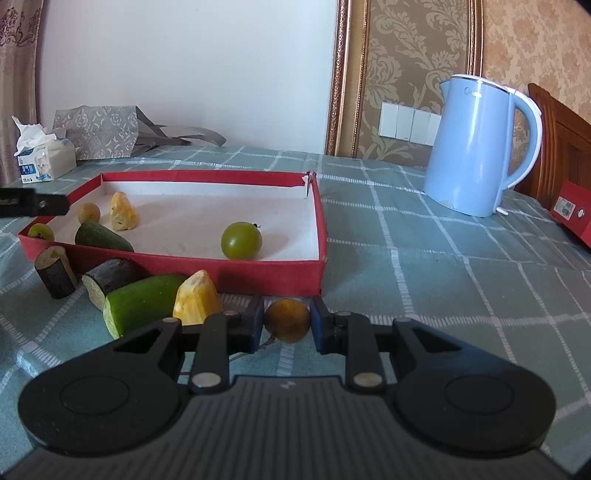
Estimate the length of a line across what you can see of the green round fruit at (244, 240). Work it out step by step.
Physical size ≈ 3.6 cm
Opposite edges: (220, 240), (262, 240)
Apparent size = 262 - 220 = 42 px
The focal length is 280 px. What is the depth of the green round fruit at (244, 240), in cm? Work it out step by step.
Depth = focal length × physical size / apparent size = 280 × 3.6 / 42 = 24.0 cm
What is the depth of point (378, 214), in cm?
35.9
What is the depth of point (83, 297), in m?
0.18
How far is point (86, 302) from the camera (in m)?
0.18
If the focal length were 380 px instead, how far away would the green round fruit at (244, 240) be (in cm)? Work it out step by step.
Depth = focal length × physical size / apparent size = 380 × 3.6 / 42 = 32.6 cm
